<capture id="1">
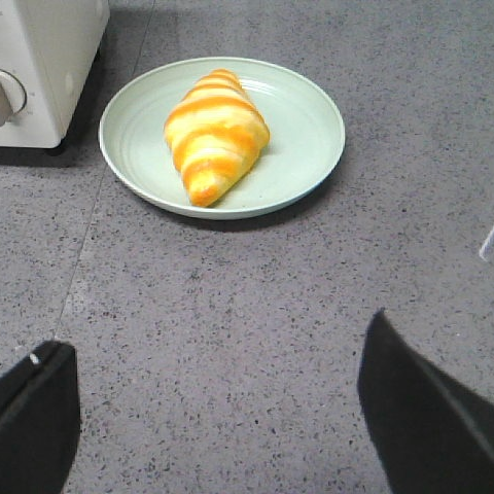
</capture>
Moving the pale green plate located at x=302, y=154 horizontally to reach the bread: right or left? Left
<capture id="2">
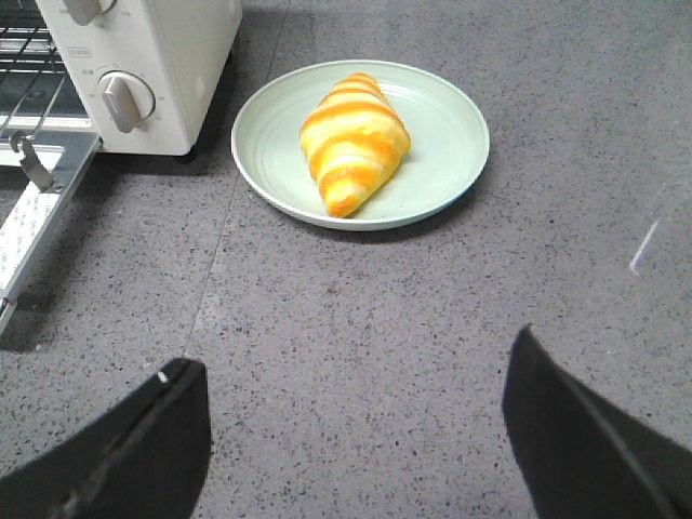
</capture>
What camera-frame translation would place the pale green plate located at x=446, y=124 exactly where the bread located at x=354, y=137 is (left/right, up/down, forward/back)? Left 7.7 cm, down 2.3 cm and back 6.2 cm
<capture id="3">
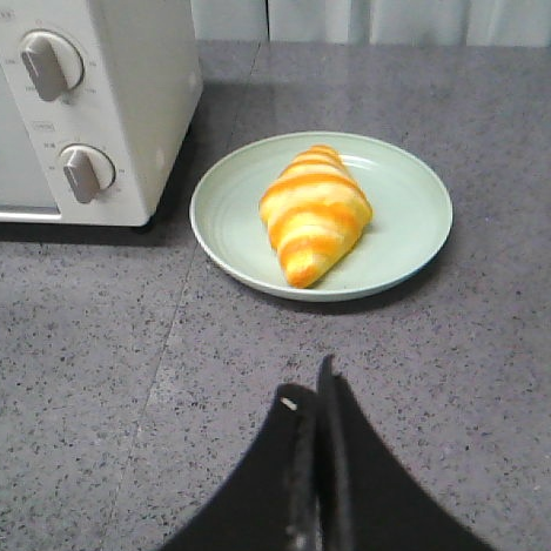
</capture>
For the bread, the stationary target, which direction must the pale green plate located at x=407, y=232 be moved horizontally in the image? Left
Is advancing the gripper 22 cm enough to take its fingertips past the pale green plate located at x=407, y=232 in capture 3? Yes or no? No
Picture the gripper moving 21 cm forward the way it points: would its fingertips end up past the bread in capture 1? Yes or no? No
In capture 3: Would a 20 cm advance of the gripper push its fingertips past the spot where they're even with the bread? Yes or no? No
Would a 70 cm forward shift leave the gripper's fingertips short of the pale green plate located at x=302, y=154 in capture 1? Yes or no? No
